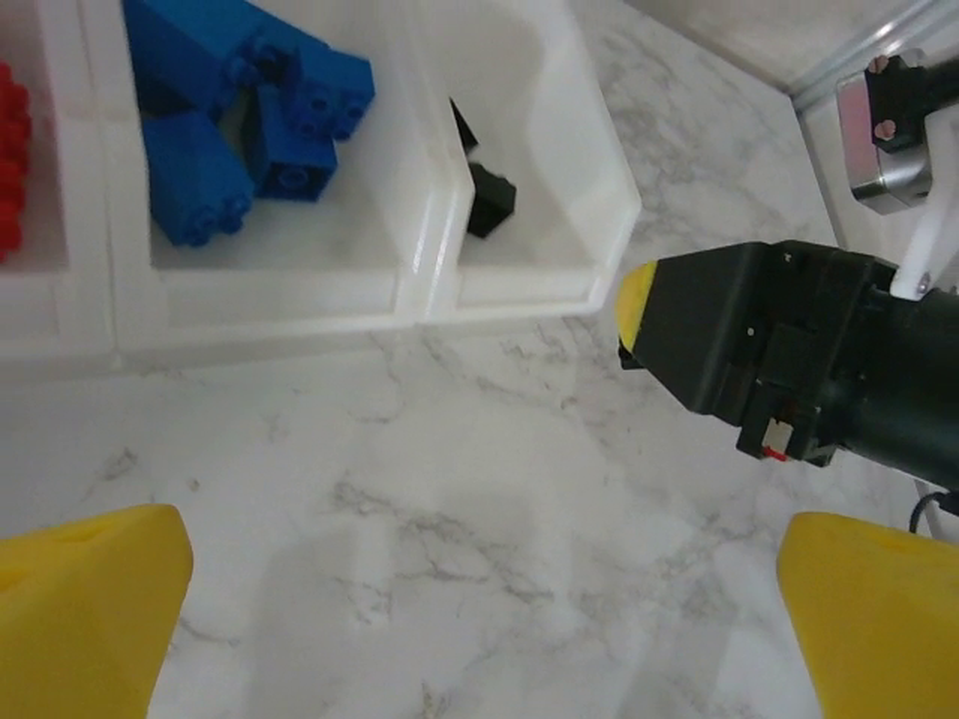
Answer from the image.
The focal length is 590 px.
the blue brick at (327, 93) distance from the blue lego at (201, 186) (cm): 6.5
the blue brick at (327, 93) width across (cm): 3.8
